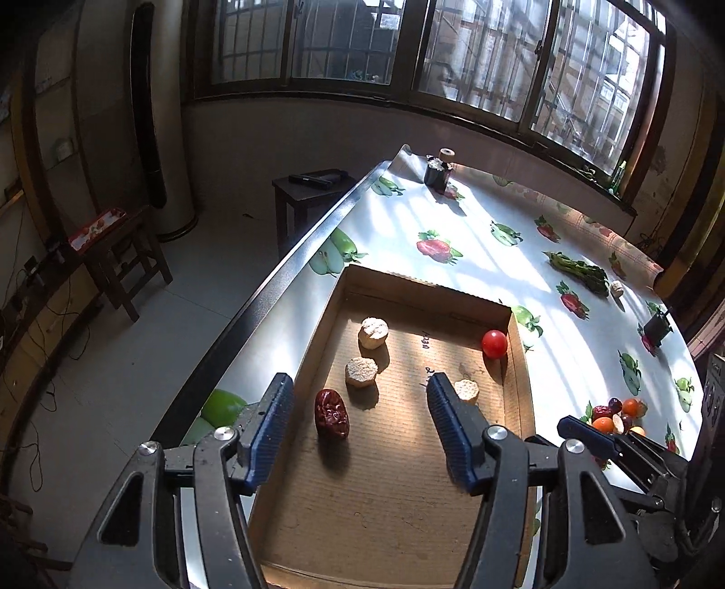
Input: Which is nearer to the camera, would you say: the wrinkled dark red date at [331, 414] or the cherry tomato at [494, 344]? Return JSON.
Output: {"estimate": "wrinkled dark red date"}
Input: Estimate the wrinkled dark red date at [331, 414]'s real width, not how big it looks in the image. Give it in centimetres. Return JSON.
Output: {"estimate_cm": 2.5}
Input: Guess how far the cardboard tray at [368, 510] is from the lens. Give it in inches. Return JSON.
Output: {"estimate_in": 6.8}
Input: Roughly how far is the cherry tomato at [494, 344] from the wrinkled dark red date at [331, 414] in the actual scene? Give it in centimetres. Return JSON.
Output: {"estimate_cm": 18.5}
